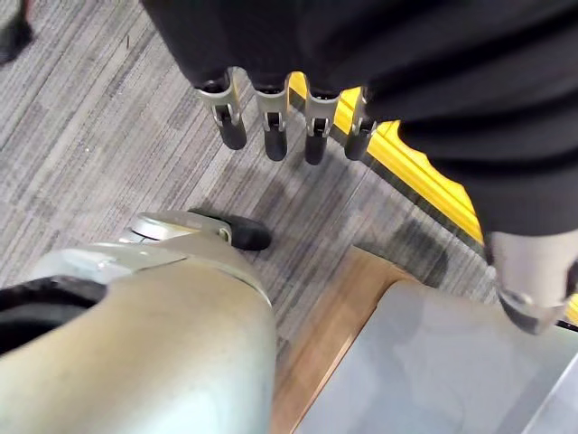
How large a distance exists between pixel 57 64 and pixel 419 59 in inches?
28.29

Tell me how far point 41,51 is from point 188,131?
0.296 metres

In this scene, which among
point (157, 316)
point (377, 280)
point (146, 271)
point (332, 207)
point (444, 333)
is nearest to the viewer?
point (157, 316)

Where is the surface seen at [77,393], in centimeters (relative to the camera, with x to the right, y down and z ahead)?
(-6.3, 4.6, 8.1)

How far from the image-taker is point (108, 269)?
147mm

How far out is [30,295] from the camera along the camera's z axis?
0.121 m

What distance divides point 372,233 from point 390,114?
1.963 ft

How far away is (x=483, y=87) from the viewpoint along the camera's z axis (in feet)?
0.161

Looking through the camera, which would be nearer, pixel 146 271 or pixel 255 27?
pixel 255 27

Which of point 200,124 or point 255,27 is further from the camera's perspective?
point 200,124

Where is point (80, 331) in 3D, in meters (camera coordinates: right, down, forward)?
(-0.075, 0.034, 0.099)

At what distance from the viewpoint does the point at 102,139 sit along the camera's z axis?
1.767 feet

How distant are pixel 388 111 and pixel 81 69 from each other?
679mm

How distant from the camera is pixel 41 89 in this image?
20.60 inches

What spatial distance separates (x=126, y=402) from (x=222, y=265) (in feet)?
0.373

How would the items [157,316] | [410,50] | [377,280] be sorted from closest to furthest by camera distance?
[410,50] → [157,316] → [377,280]

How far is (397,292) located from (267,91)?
419 mm

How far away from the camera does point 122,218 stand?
1.846 ft

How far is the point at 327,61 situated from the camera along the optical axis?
63 mm

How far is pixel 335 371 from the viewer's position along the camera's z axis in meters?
0.490

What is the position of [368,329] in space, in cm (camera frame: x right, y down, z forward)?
(12.3, 16.3, 47.8)

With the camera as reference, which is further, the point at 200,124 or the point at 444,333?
the point at 200,124

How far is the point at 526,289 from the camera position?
9.4 cm
